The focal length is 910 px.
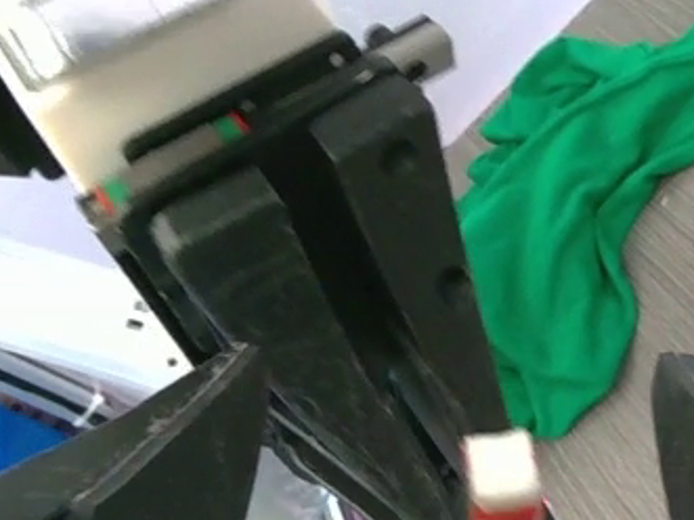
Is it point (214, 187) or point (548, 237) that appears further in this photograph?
point (548, 237)

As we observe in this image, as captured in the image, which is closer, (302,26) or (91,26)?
(91,26)

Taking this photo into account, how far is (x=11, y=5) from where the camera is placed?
0.124 meters

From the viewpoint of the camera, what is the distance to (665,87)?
534mm

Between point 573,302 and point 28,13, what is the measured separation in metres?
0.428

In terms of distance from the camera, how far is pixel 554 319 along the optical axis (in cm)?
51.1

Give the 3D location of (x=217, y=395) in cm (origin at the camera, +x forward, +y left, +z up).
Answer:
(12.5, 1.7, -1.8)

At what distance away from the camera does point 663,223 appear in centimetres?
53.1

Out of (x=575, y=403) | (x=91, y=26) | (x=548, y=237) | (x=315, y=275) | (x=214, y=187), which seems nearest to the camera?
(x=91, y=26)

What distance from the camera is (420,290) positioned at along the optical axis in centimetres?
18.3

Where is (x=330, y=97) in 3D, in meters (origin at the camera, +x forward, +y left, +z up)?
(0.172, 0.002, 0.030)

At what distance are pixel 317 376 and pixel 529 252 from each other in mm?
370

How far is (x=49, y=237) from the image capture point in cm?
75.1

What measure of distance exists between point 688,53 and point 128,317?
1.166ft

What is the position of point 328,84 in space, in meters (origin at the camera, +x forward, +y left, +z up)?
(0.174, 0.003, 0.033)

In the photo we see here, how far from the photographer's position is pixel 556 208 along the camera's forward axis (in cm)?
53.3

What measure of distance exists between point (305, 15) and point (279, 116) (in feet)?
0.062

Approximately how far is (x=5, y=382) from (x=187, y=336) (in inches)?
24.61

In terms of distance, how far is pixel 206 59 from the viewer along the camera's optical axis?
0.164m

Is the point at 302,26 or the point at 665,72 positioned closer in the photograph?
the point at 302,26

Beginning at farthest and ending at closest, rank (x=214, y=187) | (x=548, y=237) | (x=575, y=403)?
(x=548, y=237) > (x=575, y=403) > (x=214, y=187)

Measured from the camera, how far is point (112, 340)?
0.473m

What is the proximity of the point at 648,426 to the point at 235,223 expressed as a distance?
1.205ft
